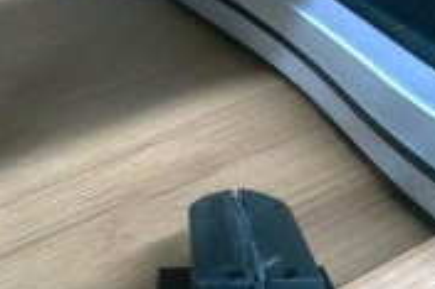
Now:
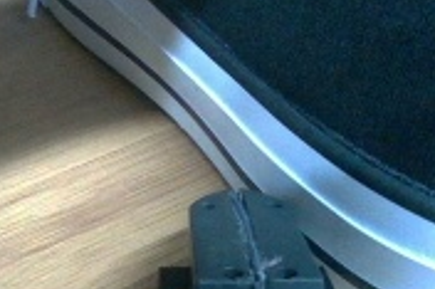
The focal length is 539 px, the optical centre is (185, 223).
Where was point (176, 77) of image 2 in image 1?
[298, 30]
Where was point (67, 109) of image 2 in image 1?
[180, 68]
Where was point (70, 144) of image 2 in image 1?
[186, 99]
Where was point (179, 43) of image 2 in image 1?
out of view
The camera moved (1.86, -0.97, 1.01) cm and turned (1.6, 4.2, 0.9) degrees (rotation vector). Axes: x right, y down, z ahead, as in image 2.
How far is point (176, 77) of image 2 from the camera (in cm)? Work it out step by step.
Same point in image 1: (298, 30)
Lens distortion: small
With the camera's turn undone = (298, 30) rotated by (-1.6, -4.2, -0.9) degrees = (254, 48)
Disparity in x = 254 - 176 = 78 px
Pixels from centre = 254 - 185 = 69 px
Depth = (focal length × move right - pixels from centre × move ahead) / disparity = (539 × 1.86 - 69 × 1.01) / 78 = (1002.54 - 69.69) / 78 = 932.85 / 78 = 12.0 cm
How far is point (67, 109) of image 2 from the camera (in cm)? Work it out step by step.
Same point in image 1: (180, 68)
Lens distortion: small
With the camera's turn undone = (180, 68) rotated by (-1.6, -4.2, -0.9) degrees = (138, 84)
Disparity in x = 138 - 67 = 71 px
Pixels from centre = 138 - 185 = -47 px
Depth = (focal length × move right - pixels from centre × move ahead) / disparity = (539 × 1.86 - (-47) × 1.01) / 71 = (1002.54 - (-47.47)) / 71 = 1050.01 / 71 = 14.8 cm
